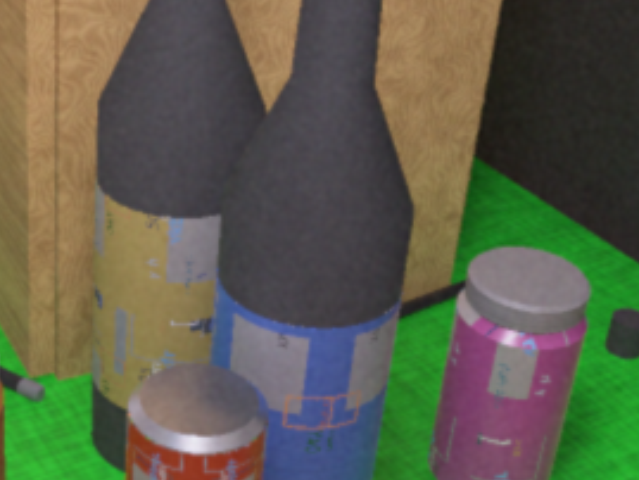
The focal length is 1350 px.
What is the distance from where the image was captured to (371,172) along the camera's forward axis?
50.6 centimetres

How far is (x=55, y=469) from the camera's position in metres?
0.66

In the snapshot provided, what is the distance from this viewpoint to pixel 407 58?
0.73 meters

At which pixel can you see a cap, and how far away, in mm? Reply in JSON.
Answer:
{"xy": [628, 333], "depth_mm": 788}

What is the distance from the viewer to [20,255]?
689 mm

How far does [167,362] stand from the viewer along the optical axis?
0.62m
